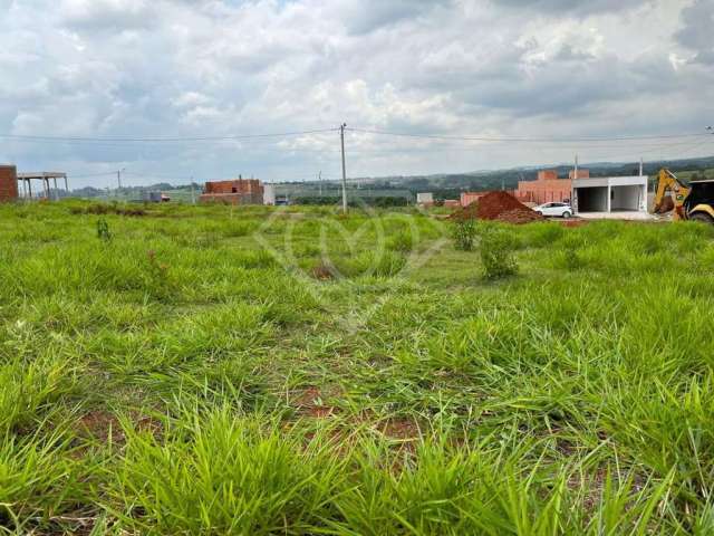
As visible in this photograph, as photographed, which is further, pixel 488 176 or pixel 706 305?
pixel 488 176

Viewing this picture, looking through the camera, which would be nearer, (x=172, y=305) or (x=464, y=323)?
(x=464, y=323)

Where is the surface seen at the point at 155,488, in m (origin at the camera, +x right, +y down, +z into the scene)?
(-0.55, 0.61, 1.35)

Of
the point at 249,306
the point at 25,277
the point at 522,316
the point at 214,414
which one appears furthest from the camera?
the point at 25,277

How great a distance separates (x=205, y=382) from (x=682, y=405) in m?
1.89

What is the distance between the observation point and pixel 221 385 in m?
2.33

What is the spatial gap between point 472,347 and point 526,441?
2.78ft

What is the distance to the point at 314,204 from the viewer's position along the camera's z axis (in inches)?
733

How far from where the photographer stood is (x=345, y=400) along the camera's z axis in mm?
2189

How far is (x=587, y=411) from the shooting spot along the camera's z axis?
193cm

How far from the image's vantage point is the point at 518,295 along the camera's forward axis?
382cm

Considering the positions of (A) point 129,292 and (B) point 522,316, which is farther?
(A) point 129,292

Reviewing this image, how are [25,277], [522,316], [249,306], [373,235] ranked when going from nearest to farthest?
1. [522,316]
2. [249,306]
3. [25,277]
4. [373,235]

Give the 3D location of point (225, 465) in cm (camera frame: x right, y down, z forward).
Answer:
(-37, 55, 138)

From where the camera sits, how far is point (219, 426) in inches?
62.8

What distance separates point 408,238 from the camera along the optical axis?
26.0 feet

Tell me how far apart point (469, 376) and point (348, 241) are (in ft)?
22.1

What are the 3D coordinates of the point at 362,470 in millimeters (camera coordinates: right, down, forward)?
(16, 626, 1515)

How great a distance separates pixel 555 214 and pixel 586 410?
35.1 m

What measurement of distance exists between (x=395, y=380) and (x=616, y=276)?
3553 mm

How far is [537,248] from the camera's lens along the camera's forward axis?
8.06 meters

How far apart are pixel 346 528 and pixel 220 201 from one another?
37.2 metres

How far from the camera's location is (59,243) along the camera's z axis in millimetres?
6957
